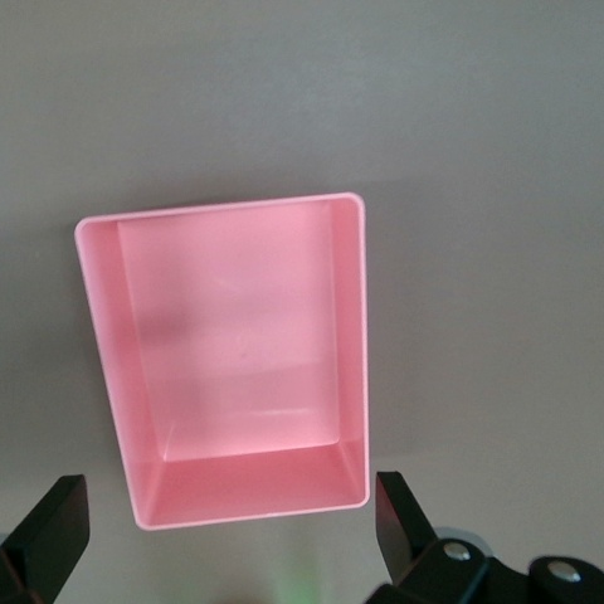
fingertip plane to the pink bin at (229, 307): 14.5 inches.
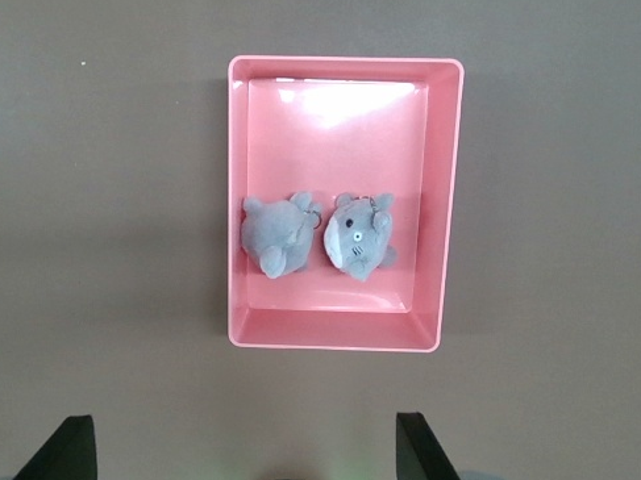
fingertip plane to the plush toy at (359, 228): 16.4 inches.
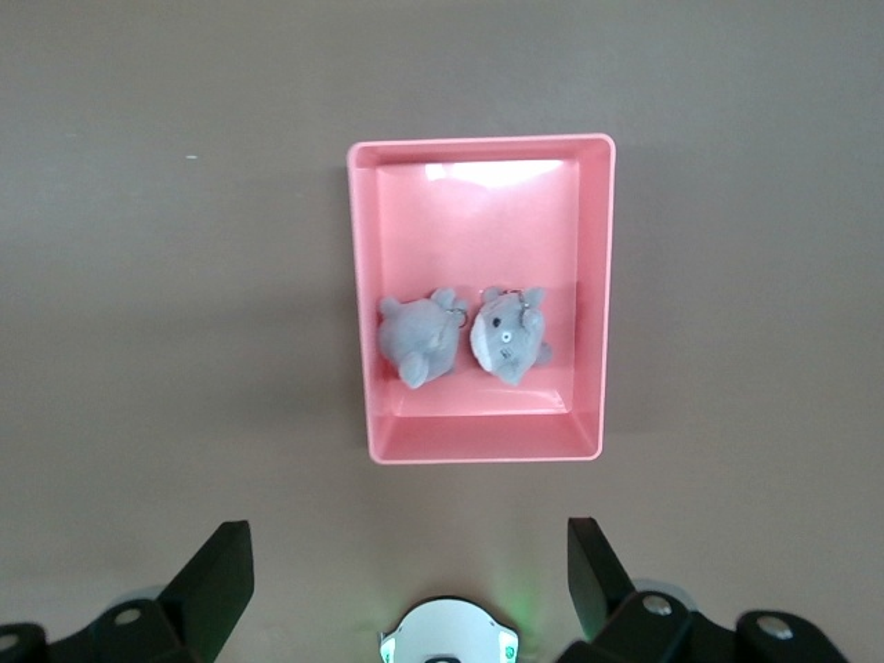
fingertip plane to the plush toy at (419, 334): 15.5 inches.
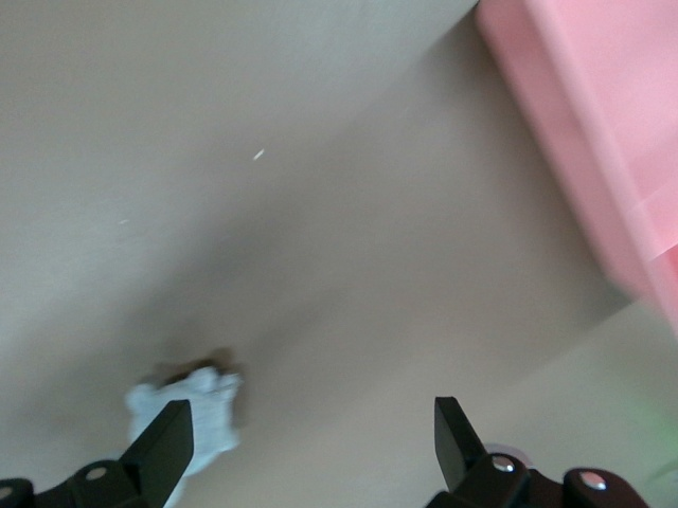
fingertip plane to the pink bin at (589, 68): 7.5 inches.
